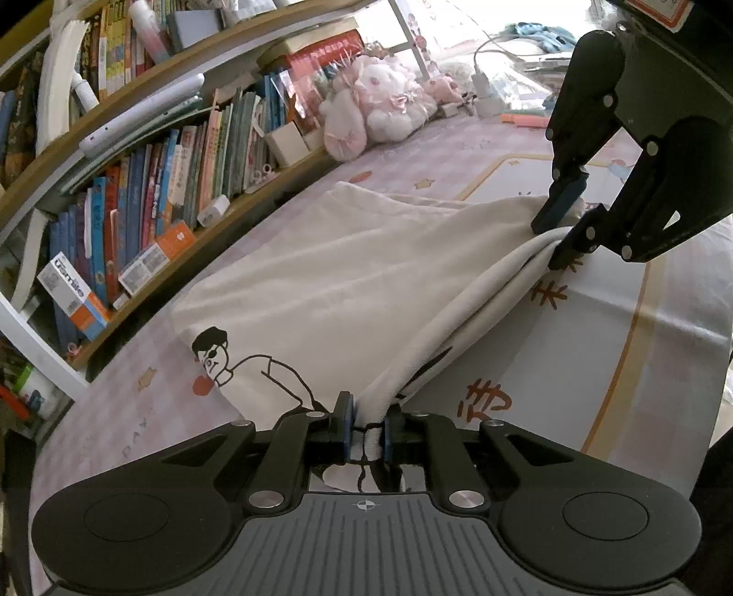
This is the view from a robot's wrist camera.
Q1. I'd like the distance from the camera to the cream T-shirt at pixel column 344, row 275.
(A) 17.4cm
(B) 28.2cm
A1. B

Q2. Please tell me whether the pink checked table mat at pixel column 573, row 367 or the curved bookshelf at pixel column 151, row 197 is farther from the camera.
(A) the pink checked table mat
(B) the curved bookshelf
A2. B

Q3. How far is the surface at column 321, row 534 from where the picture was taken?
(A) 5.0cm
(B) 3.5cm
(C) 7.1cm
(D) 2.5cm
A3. A

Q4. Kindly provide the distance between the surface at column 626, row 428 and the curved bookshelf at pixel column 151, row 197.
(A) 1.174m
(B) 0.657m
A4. B

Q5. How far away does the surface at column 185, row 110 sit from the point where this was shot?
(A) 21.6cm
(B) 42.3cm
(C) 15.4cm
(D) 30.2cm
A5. B

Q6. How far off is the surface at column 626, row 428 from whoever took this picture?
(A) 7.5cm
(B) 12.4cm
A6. B

